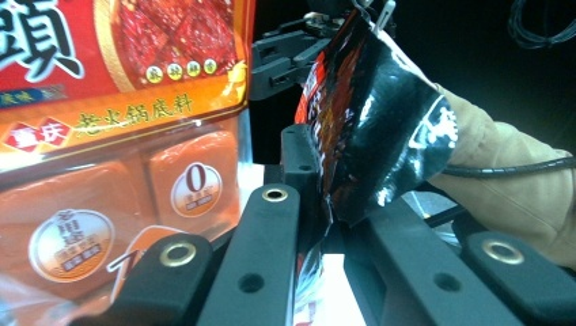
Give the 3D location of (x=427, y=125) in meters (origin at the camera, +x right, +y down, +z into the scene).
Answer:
(0.031, -0.008, 0.065)

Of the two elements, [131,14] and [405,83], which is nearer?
[405,83]

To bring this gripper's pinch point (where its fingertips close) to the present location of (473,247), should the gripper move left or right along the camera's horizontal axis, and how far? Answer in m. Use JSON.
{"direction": "right", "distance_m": 0.033}

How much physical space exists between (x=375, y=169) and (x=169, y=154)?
13.3 cm

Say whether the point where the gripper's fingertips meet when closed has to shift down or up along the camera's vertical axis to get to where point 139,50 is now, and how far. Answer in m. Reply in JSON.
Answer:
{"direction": "up", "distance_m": 0.051}

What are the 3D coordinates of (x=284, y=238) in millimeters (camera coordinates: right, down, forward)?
(-1, 16, 62)

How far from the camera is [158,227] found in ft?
0.569

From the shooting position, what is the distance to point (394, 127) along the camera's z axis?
0.066m

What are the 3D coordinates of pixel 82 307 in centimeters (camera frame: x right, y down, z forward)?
(-10.7, 7.5, 15.2)

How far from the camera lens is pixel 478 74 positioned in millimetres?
997

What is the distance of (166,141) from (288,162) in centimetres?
10.0

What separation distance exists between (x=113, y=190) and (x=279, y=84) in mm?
148

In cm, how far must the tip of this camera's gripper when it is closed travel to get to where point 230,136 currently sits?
9.8

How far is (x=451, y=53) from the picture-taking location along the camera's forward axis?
3.229 feet

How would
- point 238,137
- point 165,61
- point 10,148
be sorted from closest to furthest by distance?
point 10,148 < point 165,61 < point 238,137

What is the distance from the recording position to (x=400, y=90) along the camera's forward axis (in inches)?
2.61

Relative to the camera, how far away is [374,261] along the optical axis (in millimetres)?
66

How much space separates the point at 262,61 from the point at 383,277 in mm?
262

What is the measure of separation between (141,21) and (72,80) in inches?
1.68

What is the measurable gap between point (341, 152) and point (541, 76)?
1240 millimetres

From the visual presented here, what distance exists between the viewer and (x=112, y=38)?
0.135 meters

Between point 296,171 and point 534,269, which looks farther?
point 296,171

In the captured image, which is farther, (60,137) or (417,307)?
(60,137)

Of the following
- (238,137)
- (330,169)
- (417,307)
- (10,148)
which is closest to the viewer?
(417,307)

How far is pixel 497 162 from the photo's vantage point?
1.103 feet

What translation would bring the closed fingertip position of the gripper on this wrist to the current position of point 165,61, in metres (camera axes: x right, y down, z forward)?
(-0.070, -0.049, 0.048)

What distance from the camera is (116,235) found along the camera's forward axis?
6.15 inches
